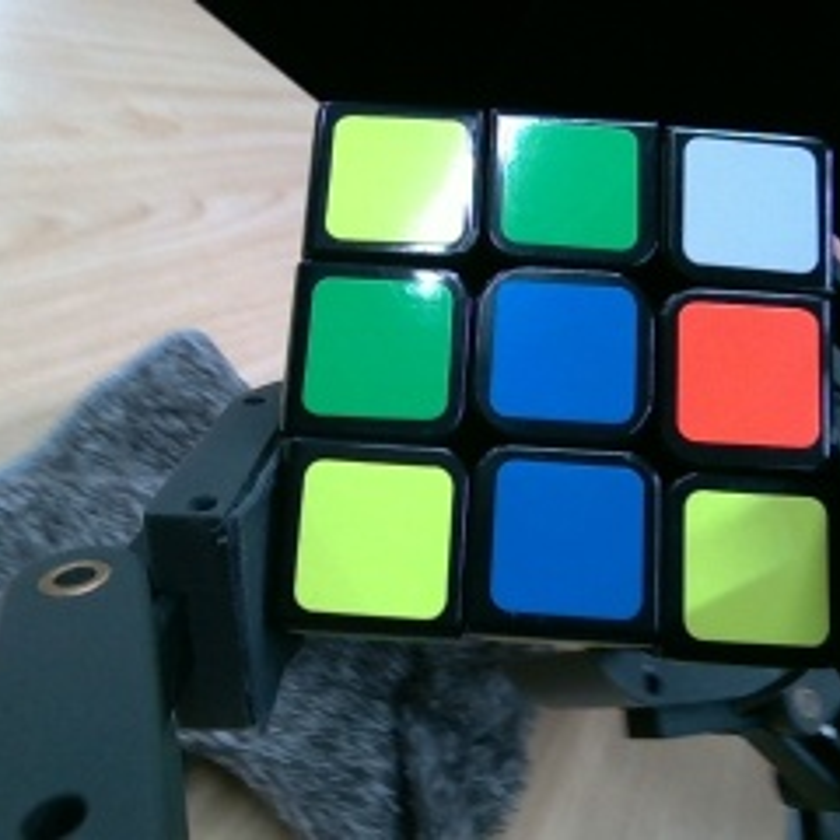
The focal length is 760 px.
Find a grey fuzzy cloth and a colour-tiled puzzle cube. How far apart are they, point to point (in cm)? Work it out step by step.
Grey fuzzy cloth: pixel (383, 757), depth: about 18.3 cm
Colour-tiled puzzle cube: pixel (558, 376), depth: about 8.7 cm
Difference in the image plane: about 9.1 cm
Depth difference = 18.3 - 8.7 = 9.6 cm
Distance = sqrt(difference in the image plane^2 + depth difference^2) = sqrt(9.1^2 + 9.6^2) = 13.2 cm
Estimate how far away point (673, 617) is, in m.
0.08
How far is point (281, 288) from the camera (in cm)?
34.4
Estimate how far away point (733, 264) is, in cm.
8.9
